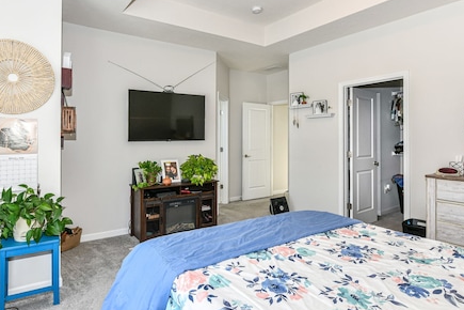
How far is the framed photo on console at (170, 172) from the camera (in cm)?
398.0
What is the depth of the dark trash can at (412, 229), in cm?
307.2
